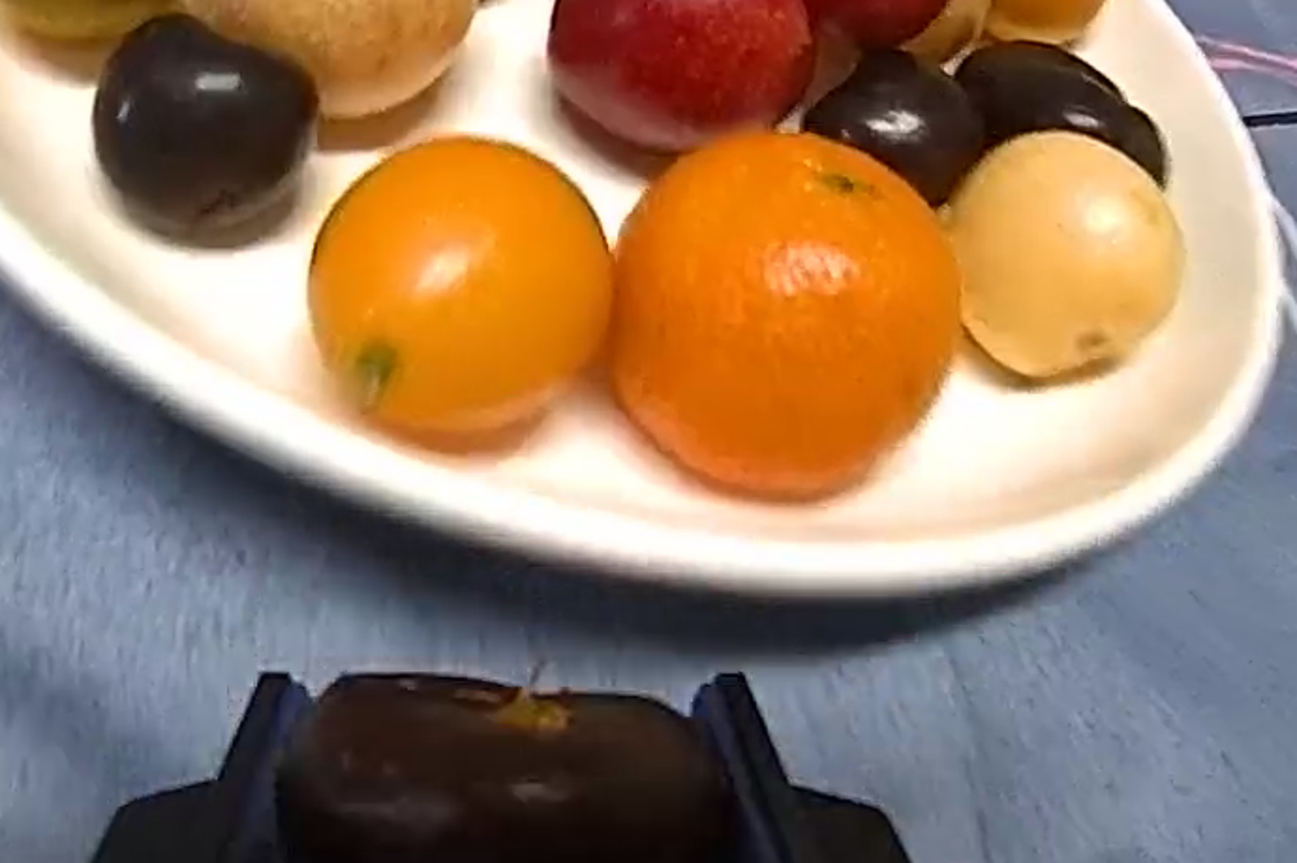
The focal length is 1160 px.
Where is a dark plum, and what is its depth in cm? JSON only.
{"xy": [201, 128], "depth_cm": 14.2}
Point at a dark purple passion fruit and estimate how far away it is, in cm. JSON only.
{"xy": [502, 803], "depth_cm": 8.8}
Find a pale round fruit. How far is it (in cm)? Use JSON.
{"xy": [1067, 254], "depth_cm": 15.4}
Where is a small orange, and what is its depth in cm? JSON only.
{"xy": [457, 289], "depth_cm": 12.3}
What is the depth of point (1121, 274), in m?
0.15
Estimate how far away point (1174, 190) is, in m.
0.19
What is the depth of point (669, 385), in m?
0.14
